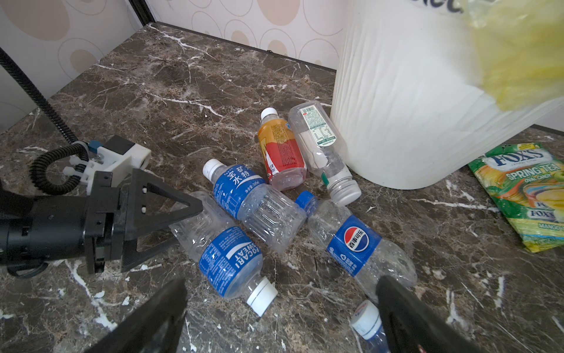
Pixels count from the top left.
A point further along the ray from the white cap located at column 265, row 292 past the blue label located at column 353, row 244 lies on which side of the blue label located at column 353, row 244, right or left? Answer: Right.
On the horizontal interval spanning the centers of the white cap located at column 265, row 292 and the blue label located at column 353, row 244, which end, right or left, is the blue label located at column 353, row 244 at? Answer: Right.
